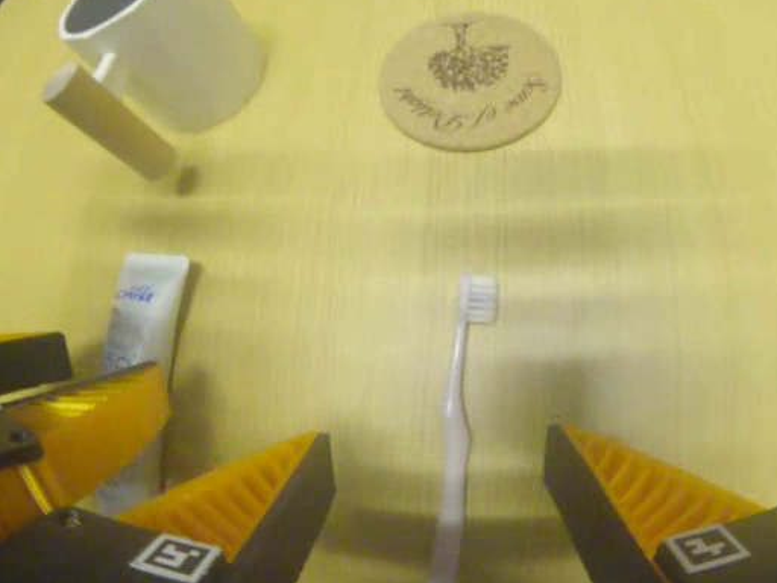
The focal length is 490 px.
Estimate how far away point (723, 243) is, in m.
0.20
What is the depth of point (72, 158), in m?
0.28
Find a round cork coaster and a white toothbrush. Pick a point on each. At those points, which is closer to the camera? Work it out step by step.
Round cork coaster: at (472, 76), depth ~ 24.8 cm
White toothbrush: at (478, 284), depth ~ 20.9 cm
Depths: 20.9 < 24.8
Answer: white toothbrush
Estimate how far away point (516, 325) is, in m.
0.20
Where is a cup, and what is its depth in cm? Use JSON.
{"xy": [155, 31], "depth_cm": 18.7}
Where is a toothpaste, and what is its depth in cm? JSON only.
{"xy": [141, 330], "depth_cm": 20.4}
